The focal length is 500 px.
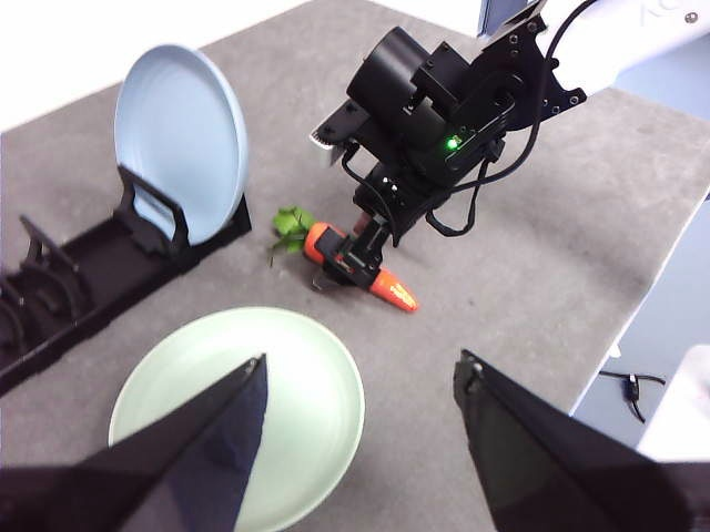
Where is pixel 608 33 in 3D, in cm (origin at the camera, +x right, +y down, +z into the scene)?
(15.5, -14.8, 32.0)

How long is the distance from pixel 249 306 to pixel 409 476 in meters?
0.23

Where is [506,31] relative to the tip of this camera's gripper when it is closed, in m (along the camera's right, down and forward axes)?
(0.093, -0.185, 0.211)

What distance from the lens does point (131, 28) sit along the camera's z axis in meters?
0.77

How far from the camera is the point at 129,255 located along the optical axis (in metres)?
0.55

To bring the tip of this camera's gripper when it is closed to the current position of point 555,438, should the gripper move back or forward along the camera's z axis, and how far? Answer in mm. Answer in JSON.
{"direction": "back", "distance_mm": 38}

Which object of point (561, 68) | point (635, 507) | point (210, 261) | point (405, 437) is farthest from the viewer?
point (210, 261)

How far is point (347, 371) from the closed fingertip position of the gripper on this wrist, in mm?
317

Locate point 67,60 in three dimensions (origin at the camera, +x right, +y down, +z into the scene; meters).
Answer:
(-0.422, -0.294, 0.720)

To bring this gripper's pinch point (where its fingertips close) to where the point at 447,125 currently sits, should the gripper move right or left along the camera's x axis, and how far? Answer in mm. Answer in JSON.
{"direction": "right", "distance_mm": 61}

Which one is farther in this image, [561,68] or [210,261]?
[210,261]

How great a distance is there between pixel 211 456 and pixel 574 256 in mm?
537

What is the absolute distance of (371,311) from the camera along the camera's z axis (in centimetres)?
50.8

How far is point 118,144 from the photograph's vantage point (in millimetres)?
543

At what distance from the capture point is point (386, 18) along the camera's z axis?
96.1 centimetres

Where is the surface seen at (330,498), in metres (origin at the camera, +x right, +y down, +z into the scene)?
(-0.026, 0.179, 0.390)

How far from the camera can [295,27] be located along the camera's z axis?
0.93 m

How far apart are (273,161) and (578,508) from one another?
63.6cm

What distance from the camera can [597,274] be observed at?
1.785 ft

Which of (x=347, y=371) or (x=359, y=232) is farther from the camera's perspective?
(x=359, y=232)

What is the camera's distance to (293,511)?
376 millimetres

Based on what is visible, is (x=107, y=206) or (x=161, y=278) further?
(x=107, y=206)

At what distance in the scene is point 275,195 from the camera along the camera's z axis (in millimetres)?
624

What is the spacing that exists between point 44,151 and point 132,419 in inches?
17.94

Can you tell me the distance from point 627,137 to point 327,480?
61.8 cm

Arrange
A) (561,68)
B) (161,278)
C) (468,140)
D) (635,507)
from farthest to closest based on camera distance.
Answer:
(161,278) → (468,140) → (561,68) → (635,507)

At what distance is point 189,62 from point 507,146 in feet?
1.38
